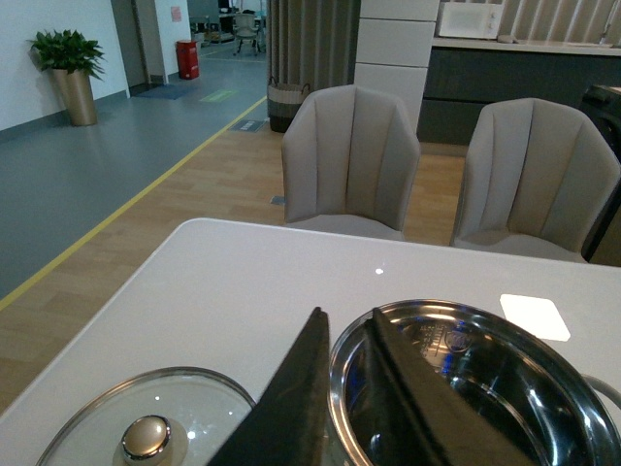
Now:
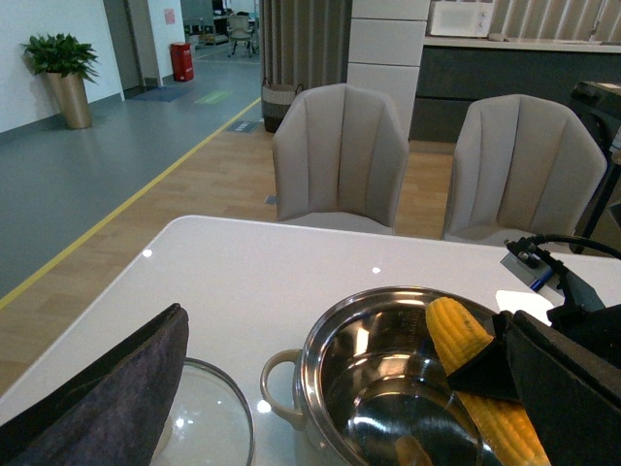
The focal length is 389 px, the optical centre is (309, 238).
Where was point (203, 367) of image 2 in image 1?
[215, 377]
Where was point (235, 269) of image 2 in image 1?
[246, 274]
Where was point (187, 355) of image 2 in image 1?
[201, 367]
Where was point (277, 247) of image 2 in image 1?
[289, 252]
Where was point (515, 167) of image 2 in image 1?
[527, 172]
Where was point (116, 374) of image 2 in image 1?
on the gripper
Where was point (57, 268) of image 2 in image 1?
[62, 266]
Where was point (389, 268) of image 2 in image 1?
[401, 275]
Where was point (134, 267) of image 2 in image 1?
[144, 271]
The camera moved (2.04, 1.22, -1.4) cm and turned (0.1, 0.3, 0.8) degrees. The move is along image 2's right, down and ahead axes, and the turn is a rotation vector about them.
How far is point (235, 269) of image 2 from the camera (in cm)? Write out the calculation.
Same point in image 1: (246, 274)
Lens distortion: small
Corrected for the turn = (246, 274) rotated by (-0.1, -0.3, -0.8) degrees = (244, 276)
Disparity in x = 244 - 235 = 9 px, too small to triangulate
Estimated depth ~ 71.9 cm
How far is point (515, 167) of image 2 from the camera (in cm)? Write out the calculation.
Same point in image 1: (527, 172)
Lens distortion: small
Corrected for the turn = (527, 172) rotated by (-0.1, -0.3, -0.8) degrees = (523, 170)
Disparity in x = 523 - 515 = 8 px, too small to triangulate
Estimated depth ~ 132.3 cm
